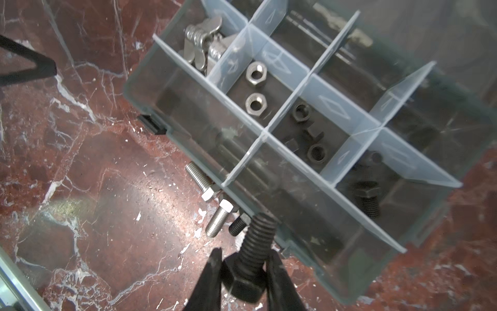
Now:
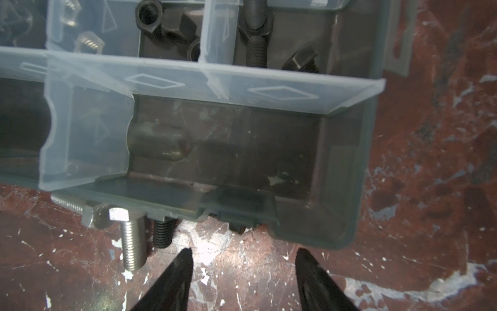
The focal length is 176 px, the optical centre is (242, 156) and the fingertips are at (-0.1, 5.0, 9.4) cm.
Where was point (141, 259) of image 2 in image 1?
[215, 233]
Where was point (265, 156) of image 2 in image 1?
[316, 224]
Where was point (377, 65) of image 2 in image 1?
[406, 237]
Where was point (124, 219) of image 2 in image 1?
[227, 209]
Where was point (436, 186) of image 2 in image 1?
[400, 304]
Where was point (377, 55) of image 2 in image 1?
[408, 233]
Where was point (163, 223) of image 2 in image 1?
[244, 223]
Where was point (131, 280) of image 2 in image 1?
[197, 238]
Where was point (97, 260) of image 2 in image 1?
[184, 213]
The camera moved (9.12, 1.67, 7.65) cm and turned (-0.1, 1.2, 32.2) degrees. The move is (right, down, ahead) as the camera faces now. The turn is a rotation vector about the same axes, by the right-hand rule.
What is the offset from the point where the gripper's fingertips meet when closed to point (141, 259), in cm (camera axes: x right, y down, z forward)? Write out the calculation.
Match in image 1: (215, 233)
Lens distortion: small
Corrected for the turn = (215, 233) rotated by (0.1, -1.2, -32.2) degrees = (257, 236)
Shift in x = 257 - 141 = 116 px
Pixels from centre = 257 - 242 = 15 px
Depth = (focal length * move right - pixels from centre * move ahead) / shift = (176 * 9.12 - 15 * 7.65) / 116 = (1605.12 - 114.75) / 116 = 1490.37 / 116 = 12.8 cm
Right of the camera: about -7.3 cm
Down from the camera: about 7.0 cm
Offset = (right, down, depth) - fingertips = (-7.3, 7.0, 12.8) - (-0.1, 5.0, 9.4) = (-7.2, 2.0, 3.4) cm
Between the fingers? no
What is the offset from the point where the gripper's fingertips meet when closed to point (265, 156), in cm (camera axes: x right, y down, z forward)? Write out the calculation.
Match in image 1: (316, 224)
Lens distortion: small
Corrected for the turn = (316, 224) rotated by (0.1, -1.2, -32.2) degrees = (336, 175)
Shift in x = 336 - 265 = 71 px
Pixels from centre = 336 - 242 = 94 px
Depth = (focal length * move right - pixels from centre * move ahead) / shift = (176 * 9.12 - 94 * 7.65) / 71 = (1605.12 - 719.1) / 71 = 886.02 / 71 = 12.5 cm
Right of the camera = (x - centre x) * depth / focal length = (265 - 242) * 12.5 / 176 = 1.6 cm
Down from the camera = (y - centre y) * depth / focal length = (156 - 156) * 12.5 / 176 = 0.0 cm
Offset = (right, down, depth) - fingertips = (1.6, 0.0, 12.5) - (-0.1, 5.0, 9.4) = (1.7, -5.0, 3.1) cm
Between the fingers? no
